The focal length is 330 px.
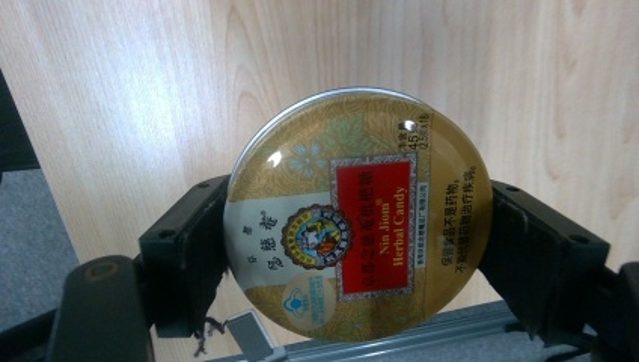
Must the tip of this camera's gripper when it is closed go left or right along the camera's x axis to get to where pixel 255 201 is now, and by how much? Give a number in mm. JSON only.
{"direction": "left", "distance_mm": 24}

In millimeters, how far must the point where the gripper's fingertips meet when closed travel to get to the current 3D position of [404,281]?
36

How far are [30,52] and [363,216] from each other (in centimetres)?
20.7

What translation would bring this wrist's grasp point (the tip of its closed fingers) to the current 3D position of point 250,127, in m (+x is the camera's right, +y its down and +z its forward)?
(-0.052, -0.040, 0.095)

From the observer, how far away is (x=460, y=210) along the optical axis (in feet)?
0.27

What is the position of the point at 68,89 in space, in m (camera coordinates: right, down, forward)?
(-0.142, -0.051, 0.184)

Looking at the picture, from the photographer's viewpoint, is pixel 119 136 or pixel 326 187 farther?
pixel 119 136

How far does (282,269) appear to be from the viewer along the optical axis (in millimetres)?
82

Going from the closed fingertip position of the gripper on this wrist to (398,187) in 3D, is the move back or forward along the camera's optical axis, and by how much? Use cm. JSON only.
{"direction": "back", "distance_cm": 3.4}

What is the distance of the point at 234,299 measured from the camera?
0.25 metres

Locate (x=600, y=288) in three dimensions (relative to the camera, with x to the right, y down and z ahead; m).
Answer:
(0.057, 0.022, 0.066)

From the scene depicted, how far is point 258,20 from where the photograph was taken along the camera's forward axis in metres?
0.19

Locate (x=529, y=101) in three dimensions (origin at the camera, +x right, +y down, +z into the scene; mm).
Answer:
(151, -56, 233)

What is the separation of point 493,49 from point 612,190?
0.558 ft

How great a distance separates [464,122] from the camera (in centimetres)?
23.1

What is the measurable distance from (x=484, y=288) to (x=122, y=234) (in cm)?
28.9

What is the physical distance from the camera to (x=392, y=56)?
0.682ft

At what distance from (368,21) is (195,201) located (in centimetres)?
16.7

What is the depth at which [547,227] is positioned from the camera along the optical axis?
0.07 m

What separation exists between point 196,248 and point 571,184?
0.30 metres

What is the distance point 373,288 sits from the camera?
85 mm

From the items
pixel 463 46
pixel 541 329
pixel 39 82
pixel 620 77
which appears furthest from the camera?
pixel 620 77

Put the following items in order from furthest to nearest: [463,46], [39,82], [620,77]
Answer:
[620,77], [463,46], [39,82]

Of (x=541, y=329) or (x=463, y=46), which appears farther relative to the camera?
(x=463, y=46)

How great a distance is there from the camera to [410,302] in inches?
3.46

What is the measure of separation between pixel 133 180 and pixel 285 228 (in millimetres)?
167
